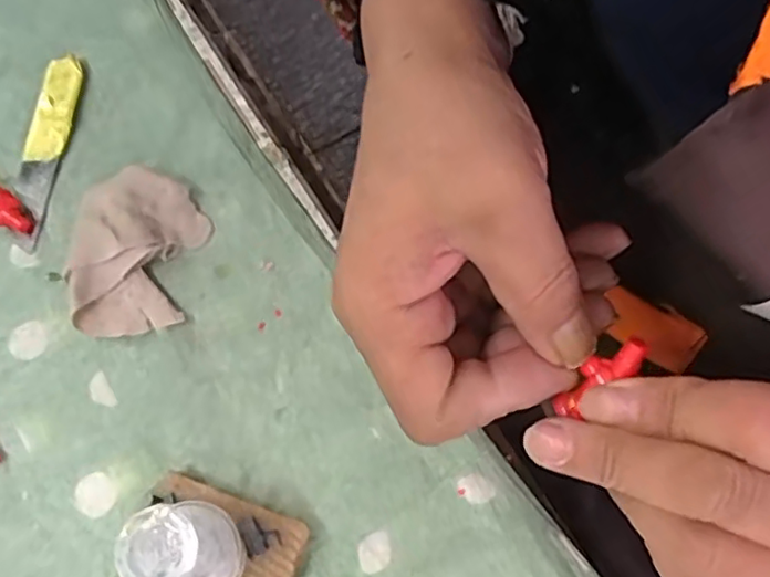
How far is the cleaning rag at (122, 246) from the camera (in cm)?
30.9
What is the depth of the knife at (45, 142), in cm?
33.3
